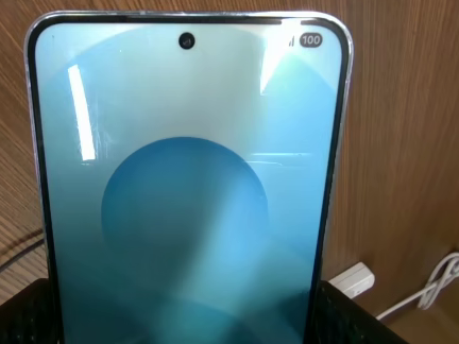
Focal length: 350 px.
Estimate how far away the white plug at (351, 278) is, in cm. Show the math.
Actual size: about 4.1 cm
Edge pixels: (346, 270), (360, 293)
Apparent size = sqrt((360 - 346)^2 + (293 - 270)^2) = 27 px
Distance = focal length * actual size / apparent size = 350 * 4.1 / 27 = 53.1 cm
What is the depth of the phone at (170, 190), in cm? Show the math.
Actual size: about 7.0 cm
Edge pixels: (40, 190), (329, 190)
Apparent size = 329 - 40 = 289 px
Distance = focal length * actual size / apparent size = 350 * 7.0 / 289 = 8.5 cm
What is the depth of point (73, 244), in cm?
8.8
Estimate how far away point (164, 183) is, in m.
0.084
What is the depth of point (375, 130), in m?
0.333
